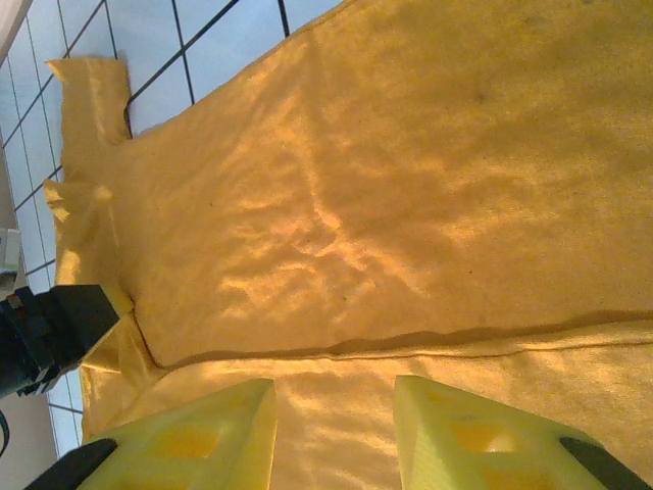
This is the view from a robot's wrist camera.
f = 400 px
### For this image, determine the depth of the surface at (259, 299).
259 millimetres

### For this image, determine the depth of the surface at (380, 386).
206 millimetres

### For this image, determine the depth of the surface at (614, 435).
144 millimetres

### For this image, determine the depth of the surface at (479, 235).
169 millimetres

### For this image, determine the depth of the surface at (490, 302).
168 millimetres

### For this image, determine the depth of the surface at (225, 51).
261 millimetres

